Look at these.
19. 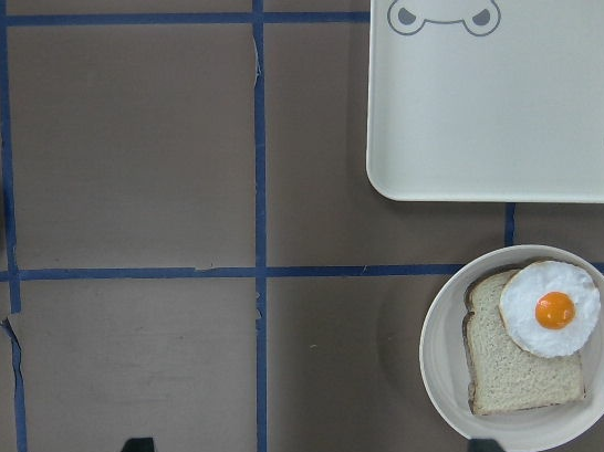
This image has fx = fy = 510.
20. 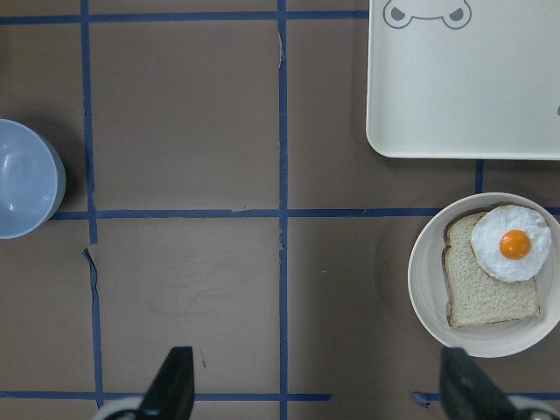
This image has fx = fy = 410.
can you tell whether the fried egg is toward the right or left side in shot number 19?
right
